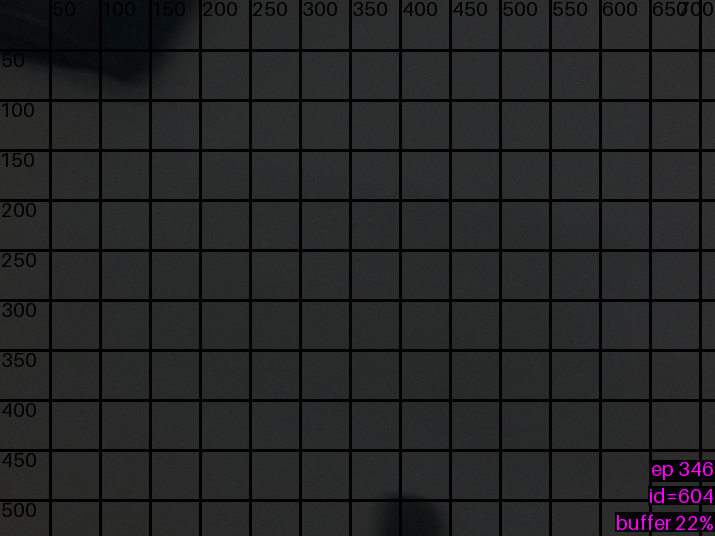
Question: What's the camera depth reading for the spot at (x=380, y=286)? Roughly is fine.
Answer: 46 centimetres

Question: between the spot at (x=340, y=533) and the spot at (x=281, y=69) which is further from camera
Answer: the spot at (x=281, y=69)

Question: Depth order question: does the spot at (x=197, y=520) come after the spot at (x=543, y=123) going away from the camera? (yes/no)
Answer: no

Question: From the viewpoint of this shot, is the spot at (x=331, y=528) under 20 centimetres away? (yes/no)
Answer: no

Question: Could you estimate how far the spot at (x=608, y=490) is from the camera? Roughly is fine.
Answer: 41 centimetres

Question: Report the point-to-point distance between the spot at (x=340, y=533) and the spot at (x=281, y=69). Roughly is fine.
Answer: 25 centimetres

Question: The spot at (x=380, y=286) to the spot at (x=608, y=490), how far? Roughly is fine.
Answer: 14 centimetres

